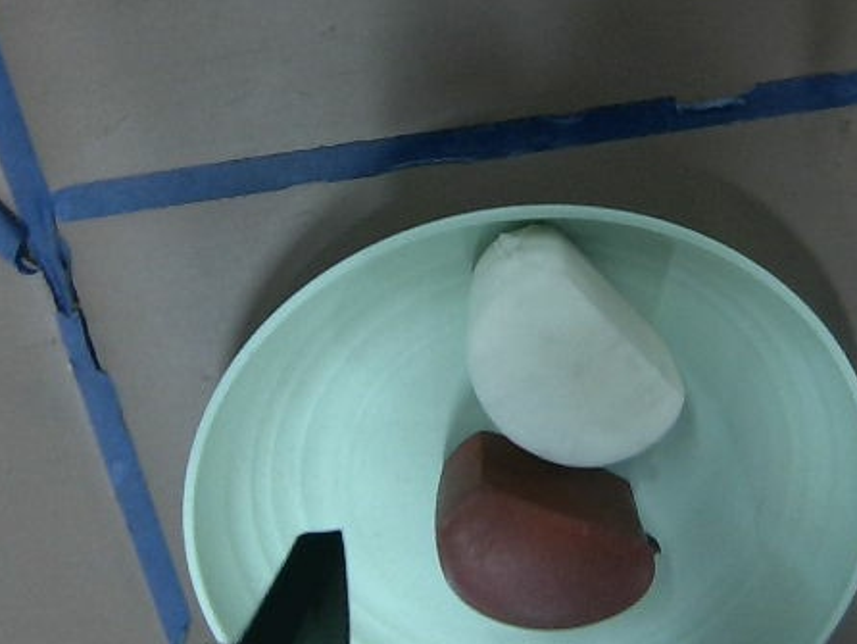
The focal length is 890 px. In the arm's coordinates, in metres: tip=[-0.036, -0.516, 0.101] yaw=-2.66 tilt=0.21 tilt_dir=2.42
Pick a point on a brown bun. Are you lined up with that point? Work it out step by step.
Brown bun: pixel (542, 527)
Going straight down, the gripper lands at: (574, 385)
Offset right in the image ≈ -0.008 m
Offset up in the image ≈ -0.043 m
Image right, in the arm's axes = (cos(yaw), sin(yaw)) = (cos(-2.66), sin(-2.66)) = (-0.886, -0.463)
Image up, in the arm's axes = (-sin(yaw), cos(yaw)) = (0.463, -0.886)
Move = offset right × image right + offset up × image up = -0.008 × (-0.886, -0.463) + (-0.043) × (0.463, -0.886) = (-0.013, 0.042) m
New position = tip + move = (-0.036, -0.516) + (-0.013, 0.042) = (-0.049, -0.474) m
Length of the move = √((-0.013)² + 0.042²) = 0.044 m
Lined up (within 0.02 m)? 0.044 ≥ 0.02, so no
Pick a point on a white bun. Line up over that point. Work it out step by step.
White bun: pixel (569, 375)
Going straight down, the gripper lands at: (574, 385)
Offset right in the image ≈ -0.001 m
Offset up in the image ≈ 0.003 m
Image right, in the arm's axes = (cos(yaw), sin(yaw)) = (cos(-2.66), sin(-2.66)) = (-0.886, -0.463)
Image up, in the arm's axes = (-sin(yaw), cos(yaw)) = (0.463, -0.886)
Move = offset right × image right + offset up × image up = -0.001 × (-0.886, -0.463) + 0.003 × (0.463, -0.886) = (0.002, -0.002) m
New position = tip + move = (-0.036, -0.516) + (0.002, -0.002) = (-0.034, -0.518) m
Length of the move = √(0.002² + (-0.002)²) = 0.003 m
Lined up already (within 0.02 m)? 0.003 < 0.02, so yes
